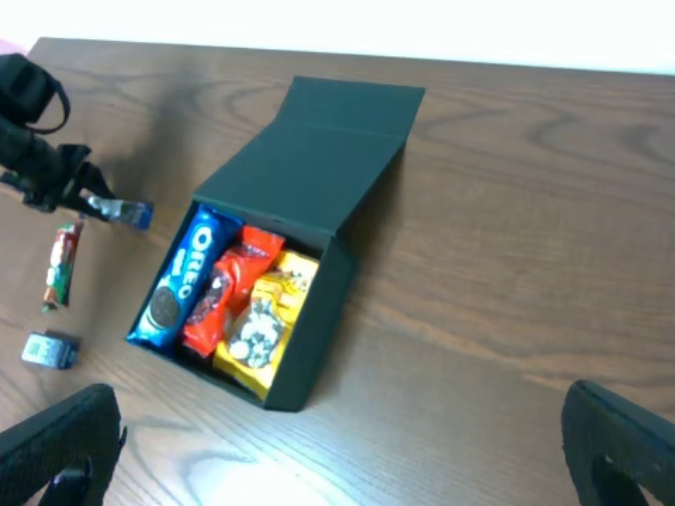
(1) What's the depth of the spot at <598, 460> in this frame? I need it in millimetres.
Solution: 84
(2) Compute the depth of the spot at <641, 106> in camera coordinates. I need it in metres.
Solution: 0.477
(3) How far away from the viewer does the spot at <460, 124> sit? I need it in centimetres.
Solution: 54.4
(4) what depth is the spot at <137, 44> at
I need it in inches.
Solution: 33.2
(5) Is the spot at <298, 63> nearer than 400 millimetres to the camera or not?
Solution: no
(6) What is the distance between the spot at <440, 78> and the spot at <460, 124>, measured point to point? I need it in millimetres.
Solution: 78
